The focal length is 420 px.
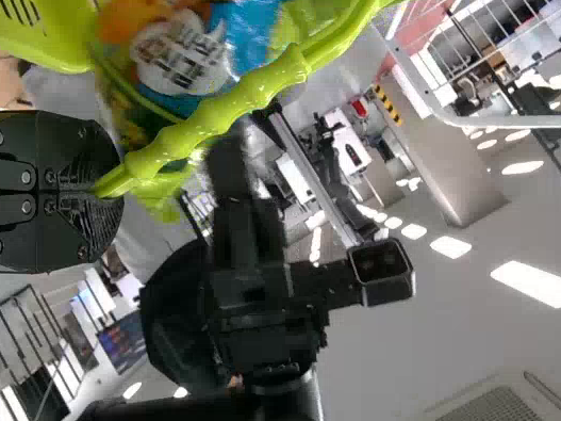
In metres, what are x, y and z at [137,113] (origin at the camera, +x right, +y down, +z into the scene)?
(-0.073, -0.050, 0.210)

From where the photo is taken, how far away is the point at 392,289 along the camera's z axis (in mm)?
331

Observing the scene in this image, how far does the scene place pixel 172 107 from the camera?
0.20 m

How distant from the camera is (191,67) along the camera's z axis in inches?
8.10

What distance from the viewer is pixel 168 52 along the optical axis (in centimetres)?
20.7

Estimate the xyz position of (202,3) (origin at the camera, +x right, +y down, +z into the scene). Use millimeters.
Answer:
(-41, -108, 212)

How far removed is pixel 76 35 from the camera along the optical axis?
32.2cm

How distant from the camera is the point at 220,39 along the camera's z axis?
0.694 ft

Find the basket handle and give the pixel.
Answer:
[233,99]

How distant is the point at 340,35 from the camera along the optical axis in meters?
0.17

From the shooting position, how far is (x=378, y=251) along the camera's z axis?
1.134 feet
